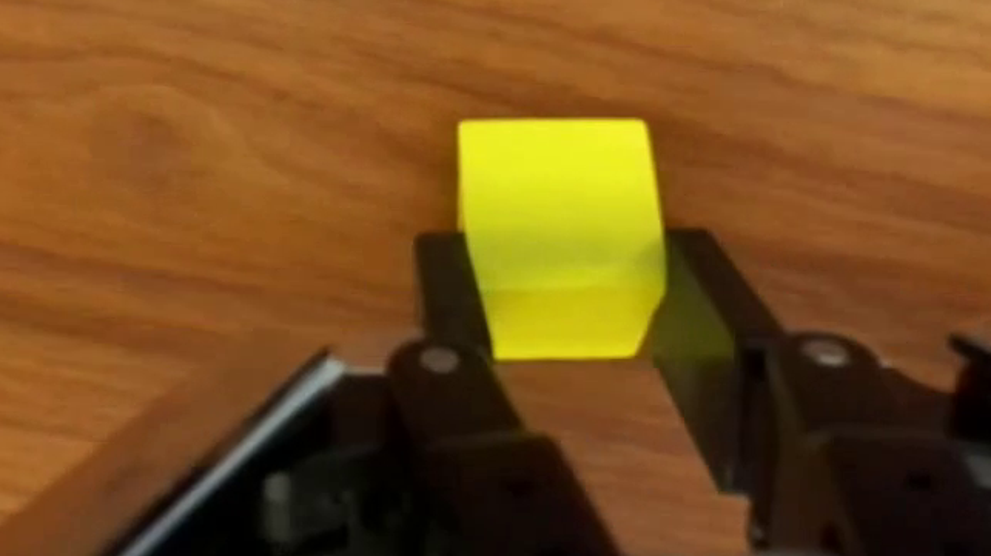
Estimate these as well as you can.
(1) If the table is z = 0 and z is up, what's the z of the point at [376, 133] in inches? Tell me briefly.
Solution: Measured up from the table, the point at [376, 133] is at 0.0 inches.
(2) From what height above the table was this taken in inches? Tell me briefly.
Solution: The lens's height over the table is 6.8 inches.
